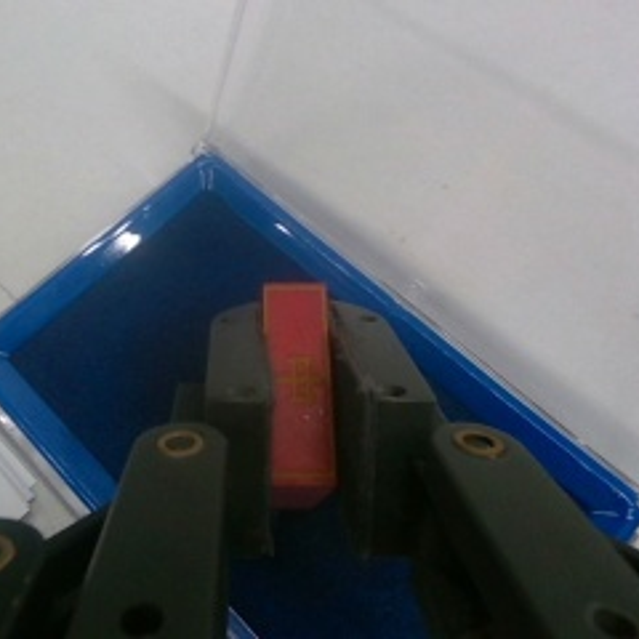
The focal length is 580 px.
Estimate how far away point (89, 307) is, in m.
0.140
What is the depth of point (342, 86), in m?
0.186
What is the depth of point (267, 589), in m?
0.115
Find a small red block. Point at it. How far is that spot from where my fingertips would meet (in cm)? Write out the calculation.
Where the fingertips would meet: at (287, 352), depth ≈ 11.2 cm
Small red block: at (299, 400), depth ≈ 9.1 cm
Forward = object depth - fingertip depth = 9.1 - 11.2 = -2.1 cm
Right of the fingertips ≈ 0.0 cm
Down from the fingertips ≈ 0.6 cm
Straight-line distance = √(forward² + right² + down²) = √((-2.1)² + 0.0² + 0.6²) = 2.2 cm
